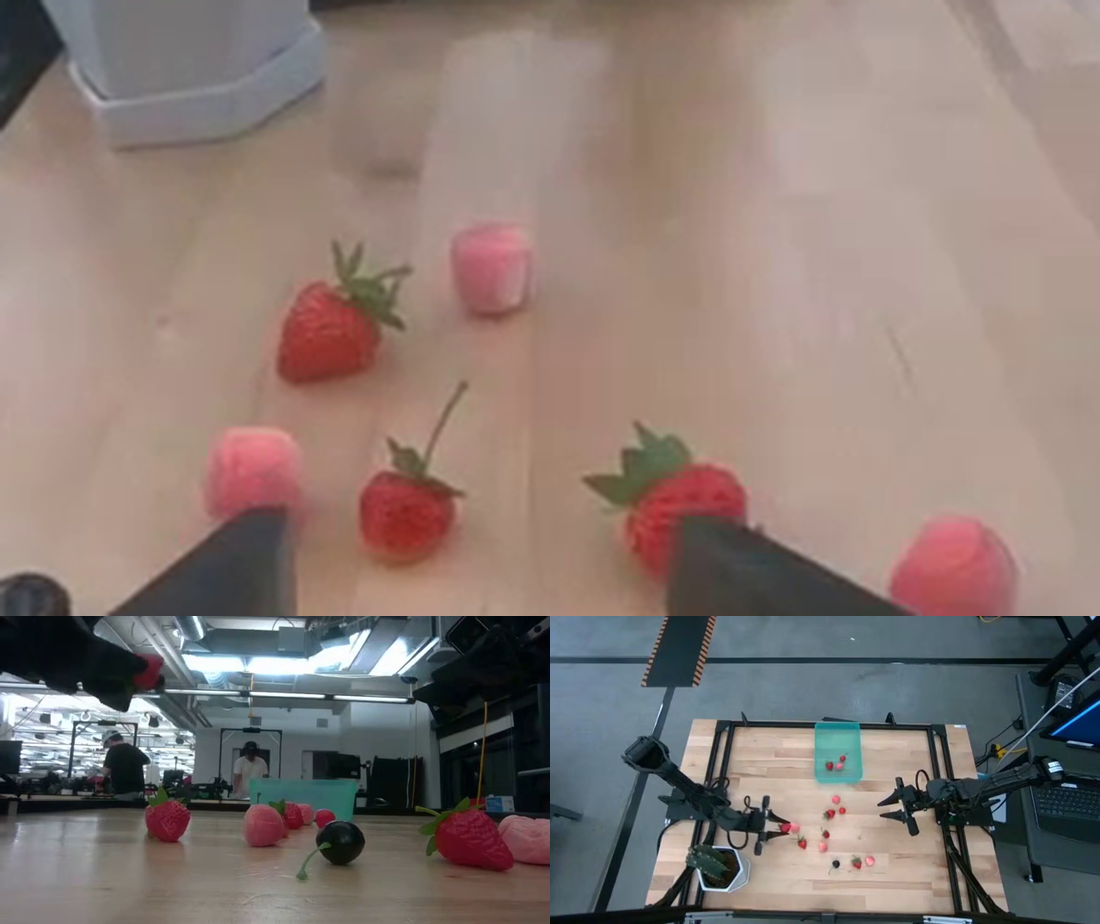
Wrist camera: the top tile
spatial distance point (600, 570) to point (711, 615) (cm) = 23.8
distance camera to point (692, 431) (cm) = 37.0
depth reading for point (711, 615) (cm) = 9.5
camera range to point (600, 570) (cm) = 32.8
point (433, 388) distance from viewpoint (cm) = 40.0
d(point (945, 362), point (692, 431)) (cm) = 8.2
point (250, 38) camera depth (cm) = 56.1
